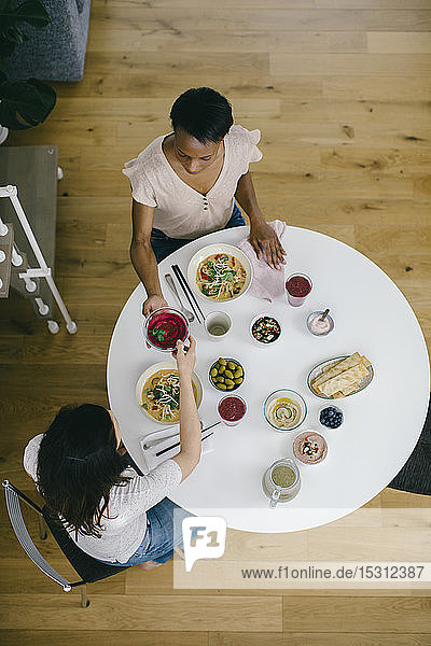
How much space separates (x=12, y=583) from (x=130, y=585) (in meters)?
0.48

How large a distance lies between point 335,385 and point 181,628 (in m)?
1.24

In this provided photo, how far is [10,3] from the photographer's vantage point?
223 centimetres

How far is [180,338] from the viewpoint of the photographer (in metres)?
1.75

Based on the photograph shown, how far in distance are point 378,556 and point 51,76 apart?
2840 millimetres

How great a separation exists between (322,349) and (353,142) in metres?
1.60

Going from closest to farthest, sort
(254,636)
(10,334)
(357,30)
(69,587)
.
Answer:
(69,587) → (254,636) → (10,334) → (357,30)

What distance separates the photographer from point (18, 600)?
2.31 m

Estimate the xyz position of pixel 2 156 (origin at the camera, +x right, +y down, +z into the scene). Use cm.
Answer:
(-102, -79, 276)

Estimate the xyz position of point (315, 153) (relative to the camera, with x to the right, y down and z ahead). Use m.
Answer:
(0.52, -0.88, 3.02)

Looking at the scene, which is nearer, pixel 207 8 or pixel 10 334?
pixel 10 334

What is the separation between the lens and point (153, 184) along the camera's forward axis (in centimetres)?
193

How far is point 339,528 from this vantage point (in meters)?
2.40

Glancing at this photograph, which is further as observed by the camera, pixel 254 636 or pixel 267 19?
pixel 267 19

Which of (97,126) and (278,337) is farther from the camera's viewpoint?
(97,126)

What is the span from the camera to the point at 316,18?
128 inches

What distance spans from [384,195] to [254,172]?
665 mm

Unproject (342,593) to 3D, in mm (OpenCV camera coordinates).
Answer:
(507, 1085, 2318)

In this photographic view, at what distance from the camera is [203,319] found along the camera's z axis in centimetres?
190

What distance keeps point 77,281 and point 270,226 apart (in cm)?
119

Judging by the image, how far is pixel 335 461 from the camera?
5.69ft

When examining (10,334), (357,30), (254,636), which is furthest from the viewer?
(357,30)

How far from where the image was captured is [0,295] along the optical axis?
1.92 meters
